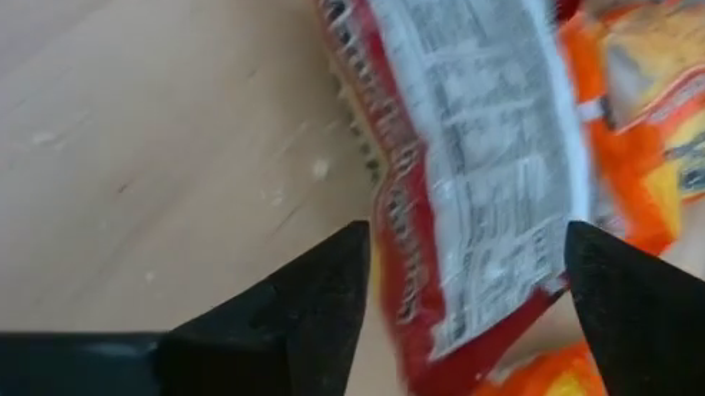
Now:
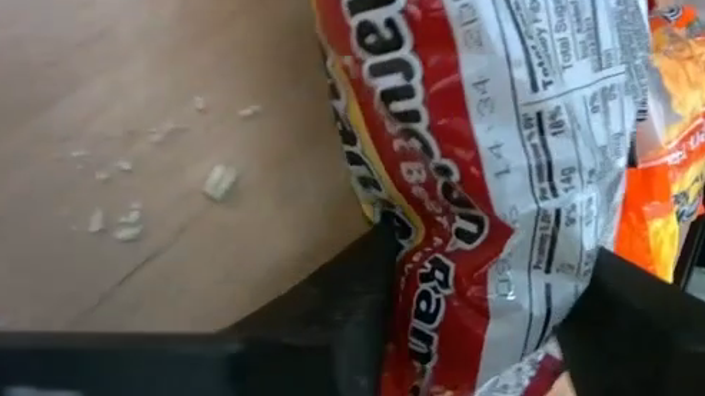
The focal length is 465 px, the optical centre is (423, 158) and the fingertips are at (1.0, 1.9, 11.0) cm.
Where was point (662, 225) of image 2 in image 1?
[656, 176]
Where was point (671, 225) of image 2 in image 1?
[668, 176]
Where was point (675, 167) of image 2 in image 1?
[660, 125]
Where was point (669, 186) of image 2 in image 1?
[658, 143]
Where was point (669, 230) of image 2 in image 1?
[666, 182]
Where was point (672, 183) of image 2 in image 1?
[661, 140]
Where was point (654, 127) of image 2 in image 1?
[628, 93]
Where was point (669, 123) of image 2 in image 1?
[643, 87]
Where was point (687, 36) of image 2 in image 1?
[663, 11]
